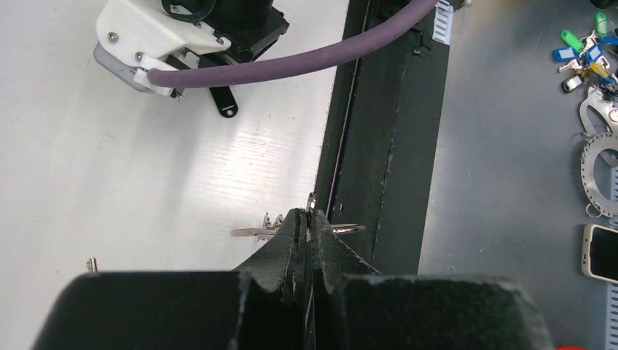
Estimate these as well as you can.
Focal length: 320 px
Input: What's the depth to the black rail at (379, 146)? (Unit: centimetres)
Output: The depth is 40.9 centimetres.
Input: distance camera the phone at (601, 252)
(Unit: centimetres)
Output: 46.7 centimetres, roughly.
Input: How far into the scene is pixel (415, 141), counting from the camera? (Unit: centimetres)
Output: Looks like 42.2 centimetres.
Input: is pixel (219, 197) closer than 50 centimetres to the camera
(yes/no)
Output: Yes.
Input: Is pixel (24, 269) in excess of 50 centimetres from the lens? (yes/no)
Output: No.
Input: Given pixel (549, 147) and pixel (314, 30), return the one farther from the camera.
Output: Pixel (549, 147), it's more distant.
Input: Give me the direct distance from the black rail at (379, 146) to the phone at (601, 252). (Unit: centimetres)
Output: It's about 38.3 centimetres.
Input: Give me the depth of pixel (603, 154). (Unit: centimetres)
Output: About 50.5 centimetres.
